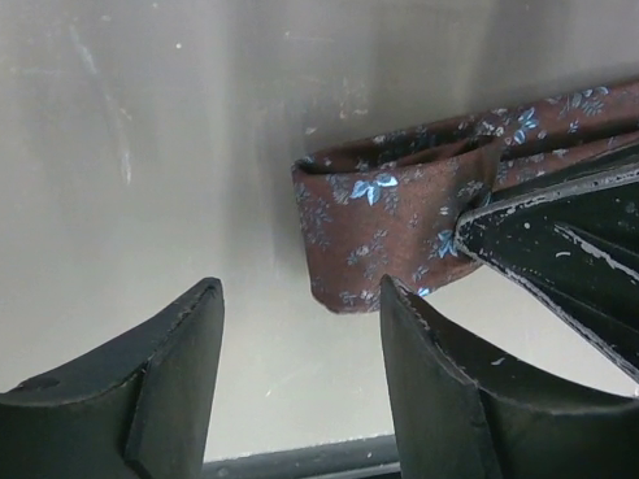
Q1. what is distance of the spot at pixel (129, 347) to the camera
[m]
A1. 0.092 metres, roughly.

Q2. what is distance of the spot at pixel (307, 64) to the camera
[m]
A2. It's about 0.167 metres away.

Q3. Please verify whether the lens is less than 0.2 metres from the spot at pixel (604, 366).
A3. Nope.

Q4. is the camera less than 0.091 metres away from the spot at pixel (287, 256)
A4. Nope.

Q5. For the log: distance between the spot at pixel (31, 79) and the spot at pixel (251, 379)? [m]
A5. Best guess: 0.137 metres.

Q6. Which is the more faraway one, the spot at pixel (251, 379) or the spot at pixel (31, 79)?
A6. It would be the spot at pixel (251, 379).

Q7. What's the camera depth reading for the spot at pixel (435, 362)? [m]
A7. 0.087 metres.

